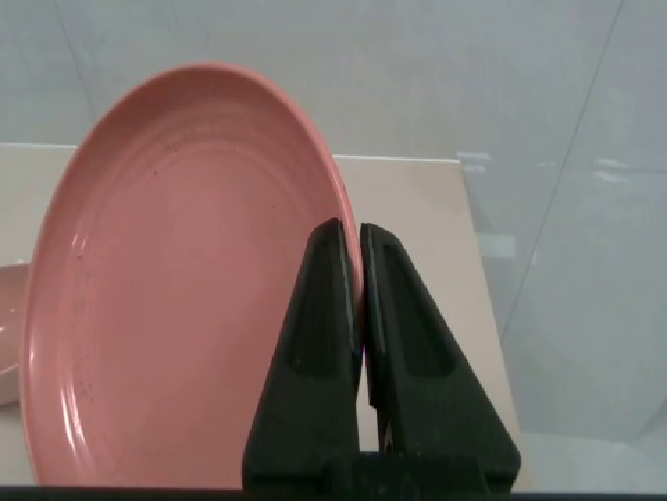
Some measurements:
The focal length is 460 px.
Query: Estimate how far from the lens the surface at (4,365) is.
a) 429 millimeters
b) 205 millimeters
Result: a)
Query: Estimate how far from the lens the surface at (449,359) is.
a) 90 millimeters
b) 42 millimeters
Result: a)
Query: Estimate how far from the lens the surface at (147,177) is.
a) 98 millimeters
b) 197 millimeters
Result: b)
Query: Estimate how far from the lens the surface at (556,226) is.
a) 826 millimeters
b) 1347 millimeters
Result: a)
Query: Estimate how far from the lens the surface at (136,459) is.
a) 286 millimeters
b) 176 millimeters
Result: b)
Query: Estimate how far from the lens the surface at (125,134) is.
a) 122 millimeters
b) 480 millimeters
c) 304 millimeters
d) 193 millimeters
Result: d)
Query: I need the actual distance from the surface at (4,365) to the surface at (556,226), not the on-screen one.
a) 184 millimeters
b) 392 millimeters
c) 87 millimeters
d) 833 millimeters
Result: d)
